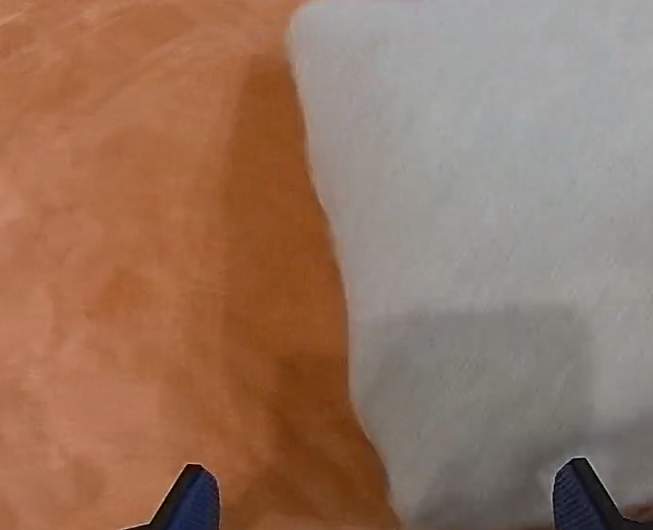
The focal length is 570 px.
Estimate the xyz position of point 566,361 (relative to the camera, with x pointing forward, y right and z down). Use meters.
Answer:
(0.155, 0.070, 0.027)

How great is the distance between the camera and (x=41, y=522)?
192mm

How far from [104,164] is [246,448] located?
0.545 ft

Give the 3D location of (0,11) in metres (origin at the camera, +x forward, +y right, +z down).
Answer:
(0.358, -0.252, -0.198)

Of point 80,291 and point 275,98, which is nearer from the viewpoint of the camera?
point 80,291

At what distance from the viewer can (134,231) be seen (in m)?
0.27

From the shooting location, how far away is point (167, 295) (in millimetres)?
249

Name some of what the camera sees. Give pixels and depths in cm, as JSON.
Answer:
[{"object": "orange blanket", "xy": [14, 168], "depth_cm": 28.1}]

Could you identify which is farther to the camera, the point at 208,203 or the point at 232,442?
the point at 208,203

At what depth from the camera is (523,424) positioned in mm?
158

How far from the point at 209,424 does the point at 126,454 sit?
0.120 feet

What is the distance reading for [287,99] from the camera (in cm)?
32.5

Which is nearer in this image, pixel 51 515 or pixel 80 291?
pixel 51 515

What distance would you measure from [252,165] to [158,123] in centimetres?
6.2

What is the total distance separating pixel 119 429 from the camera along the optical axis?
0.713 feet

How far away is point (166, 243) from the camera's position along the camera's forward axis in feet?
0.86

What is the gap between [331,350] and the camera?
9.66 inches

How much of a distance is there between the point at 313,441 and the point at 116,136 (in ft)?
0.64
